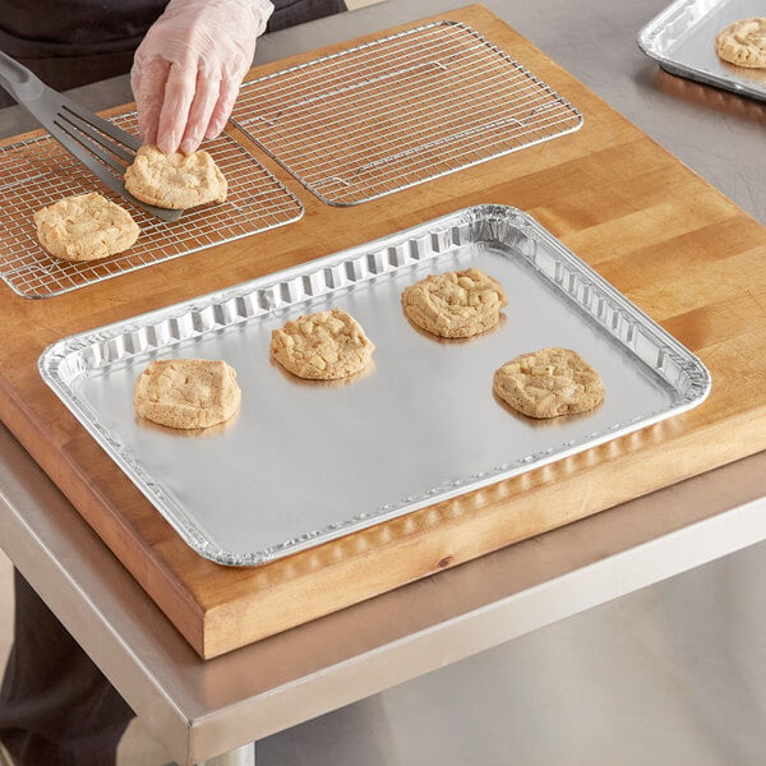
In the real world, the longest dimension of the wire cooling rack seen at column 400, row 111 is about 0.29 m.
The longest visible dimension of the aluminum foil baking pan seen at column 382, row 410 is 0.43 m.
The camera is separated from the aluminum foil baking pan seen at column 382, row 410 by 1.66 m.
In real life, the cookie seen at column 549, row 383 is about 0.08 m long.
